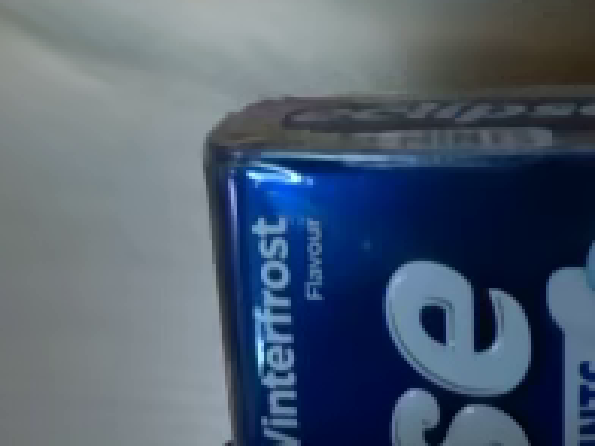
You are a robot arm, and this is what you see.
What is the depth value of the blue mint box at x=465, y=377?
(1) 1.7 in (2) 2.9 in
(2)
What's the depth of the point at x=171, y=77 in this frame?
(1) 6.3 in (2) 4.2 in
(1)
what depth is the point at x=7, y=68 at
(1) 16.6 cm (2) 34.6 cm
(1)
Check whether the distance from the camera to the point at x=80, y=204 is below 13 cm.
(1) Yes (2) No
(2)
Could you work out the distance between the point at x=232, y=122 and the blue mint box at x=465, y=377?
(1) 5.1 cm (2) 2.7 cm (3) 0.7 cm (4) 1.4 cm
(2)
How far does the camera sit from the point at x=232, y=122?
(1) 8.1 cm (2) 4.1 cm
(1)
